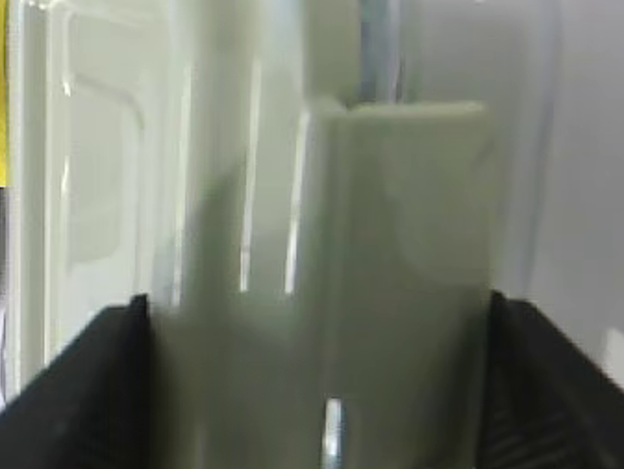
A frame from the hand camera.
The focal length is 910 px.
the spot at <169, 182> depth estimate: 104 mm
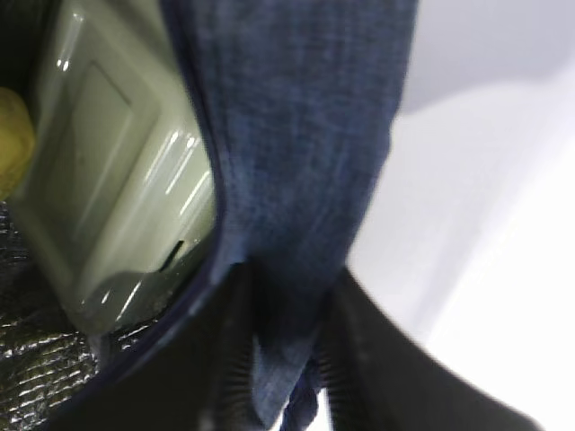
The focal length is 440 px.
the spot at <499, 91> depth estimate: 155 mm
